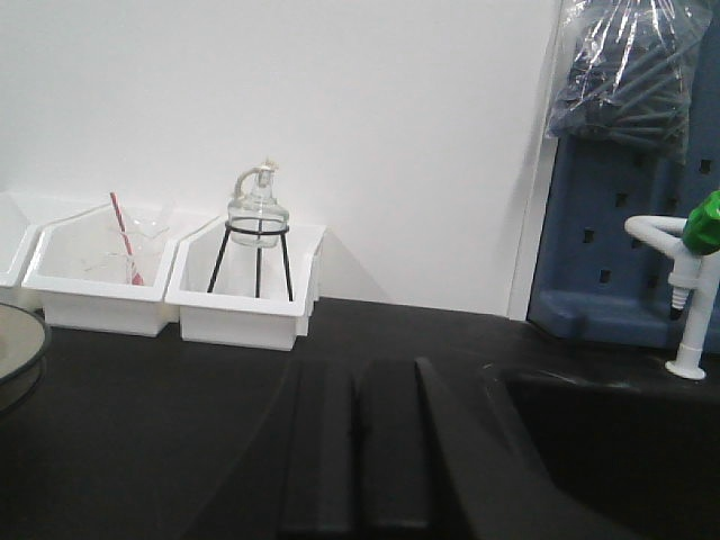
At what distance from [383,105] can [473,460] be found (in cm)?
74.6

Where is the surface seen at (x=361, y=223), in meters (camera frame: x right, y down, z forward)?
(0.004, -0.044, 0.827)

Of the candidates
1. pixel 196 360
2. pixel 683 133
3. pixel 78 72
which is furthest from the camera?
pixel 78 72

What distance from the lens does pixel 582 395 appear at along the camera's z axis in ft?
2.08

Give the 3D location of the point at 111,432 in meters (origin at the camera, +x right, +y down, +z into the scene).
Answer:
(-0.202, 0.147, 0.459)

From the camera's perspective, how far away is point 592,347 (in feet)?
2.45

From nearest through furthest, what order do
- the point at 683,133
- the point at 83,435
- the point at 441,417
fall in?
the point at 441,417, the point at 83,435, the point at 683,133

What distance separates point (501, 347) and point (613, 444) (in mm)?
168

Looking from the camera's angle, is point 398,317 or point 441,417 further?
point 398,317

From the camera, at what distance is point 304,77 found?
0.78 m

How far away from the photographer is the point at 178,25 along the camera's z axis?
2.509ft

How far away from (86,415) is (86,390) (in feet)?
0.15

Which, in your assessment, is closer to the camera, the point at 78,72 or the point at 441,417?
the point at 441,417

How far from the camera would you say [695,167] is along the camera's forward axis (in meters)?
0.77

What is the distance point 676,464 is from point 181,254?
2.017ft

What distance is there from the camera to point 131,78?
2.568 ft

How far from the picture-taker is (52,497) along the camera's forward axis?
1.251 ft

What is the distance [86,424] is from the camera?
18.44 inches

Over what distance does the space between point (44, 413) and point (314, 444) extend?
48.2cm

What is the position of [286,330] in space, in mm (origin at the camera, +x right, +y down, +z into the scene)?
(-83, 88, 631)

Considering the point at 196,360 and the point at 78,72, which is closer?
the point at 196,360

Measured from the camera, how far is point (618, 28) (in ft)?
2.31
